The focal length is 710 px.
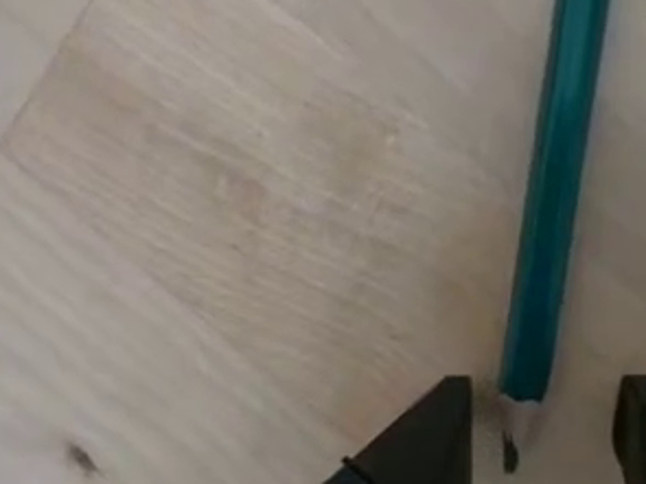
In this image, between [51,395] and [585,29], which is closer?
[585,29]

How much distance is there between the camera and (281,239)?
11.0 cm

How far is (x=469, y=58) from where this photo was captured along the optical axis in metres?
0.098

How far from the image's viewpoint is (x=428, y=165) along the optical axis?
10.1 centimetres

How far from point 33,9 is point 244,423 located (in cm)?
7.0

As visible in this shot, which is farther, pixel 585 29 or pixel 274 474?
pixel 274 474

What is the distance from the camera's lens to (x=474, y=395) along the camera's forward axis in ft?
0.334

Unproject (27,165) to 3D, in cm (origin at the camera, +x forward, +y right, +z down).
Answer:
(12.2, -4.5, -1.2)

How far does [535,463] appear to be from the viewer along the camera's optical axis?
9.9 centimetres

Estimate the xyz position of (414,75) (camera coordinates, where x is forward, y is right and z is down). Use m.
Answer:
(0.101, 0.013, -0.023)

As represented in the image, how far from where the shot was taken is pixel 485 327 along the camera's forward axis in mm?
100

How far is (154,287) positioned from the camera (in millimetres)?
117

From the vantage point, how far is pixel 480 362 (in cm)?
10.1

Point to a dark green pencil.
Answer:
[559, 147]

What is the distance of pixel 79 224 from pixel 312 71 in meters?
0.044

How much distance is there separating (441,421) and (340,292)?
0.030 meters

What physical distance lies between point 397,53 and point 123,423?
0.239 ft
